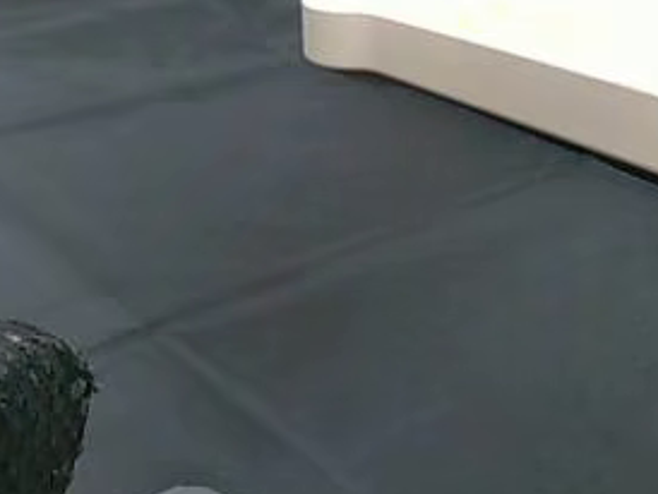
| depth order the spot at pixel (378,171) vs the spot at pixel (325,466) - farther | The spot at pixel (378,171). |
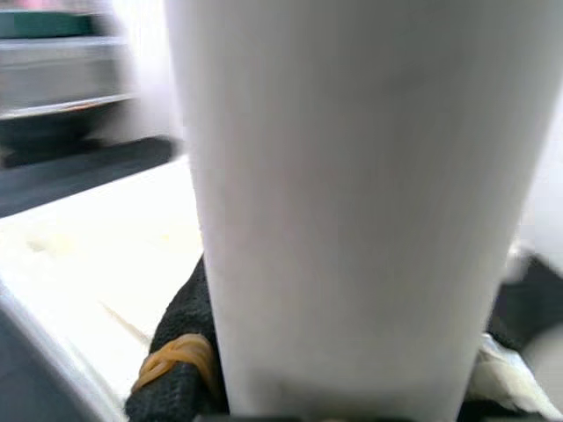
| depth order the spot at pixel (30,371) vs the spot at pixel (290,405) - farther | The spot at pixel (30,371). |
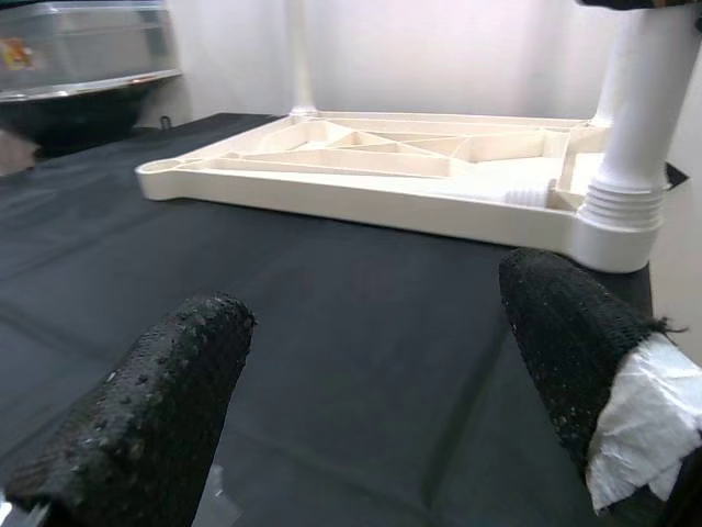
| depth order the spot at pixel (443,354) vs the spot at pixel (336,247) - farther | The spot at pixel (336,247). |
